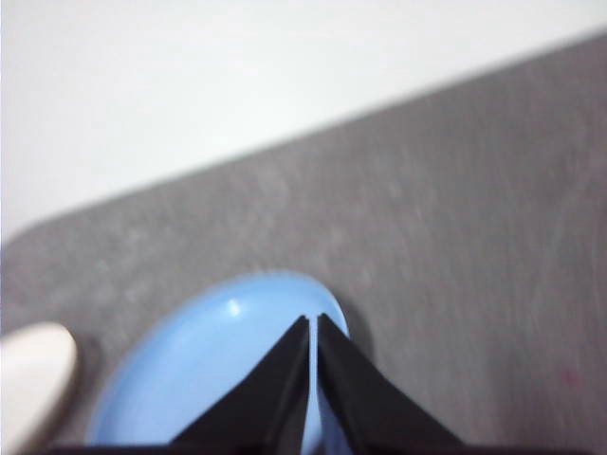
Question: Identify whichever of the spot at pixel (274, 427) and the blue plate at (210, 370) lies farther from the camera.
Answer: The blue plate at (210, 370)

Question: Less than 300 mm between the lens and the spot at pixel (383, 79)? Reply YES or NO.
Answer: NO

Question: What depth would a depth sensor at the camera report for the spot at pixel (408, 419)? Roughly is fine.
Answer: 72 mm

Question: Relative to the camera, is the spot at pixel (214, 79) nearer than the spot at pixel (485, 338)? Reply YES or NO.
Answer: NO

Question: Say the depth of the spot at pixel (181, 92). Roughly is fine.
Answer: 721 mm

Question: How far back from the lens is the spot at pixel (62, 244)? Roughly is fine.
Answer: 761 mm

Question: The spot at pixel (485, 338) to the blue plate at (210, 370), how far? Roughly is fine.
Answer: 207 mm

